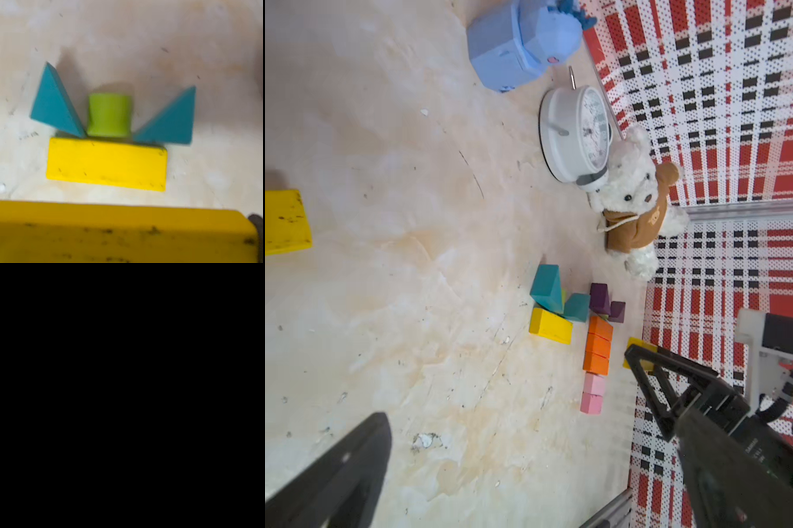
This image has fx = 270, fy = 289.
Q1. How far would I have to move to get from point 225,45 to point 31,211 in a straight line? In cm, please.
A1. 19.7 cm

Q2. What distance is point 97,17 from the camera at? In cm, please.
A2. 21.6 cm

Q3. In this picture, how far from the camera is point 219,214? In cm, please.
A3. 9.5 cm

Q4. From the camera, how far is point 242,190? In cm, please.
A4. 22.7 cm

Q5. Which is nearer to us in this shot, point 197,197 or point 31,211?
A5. point 31,211

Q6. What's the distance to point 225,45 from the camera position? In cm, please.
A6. 22.4 cm

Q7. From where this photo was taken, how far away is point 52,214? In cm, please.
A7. 8.6 cm

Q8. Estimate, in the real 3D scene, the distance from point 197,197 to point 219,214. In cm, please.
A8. 13.4 cm

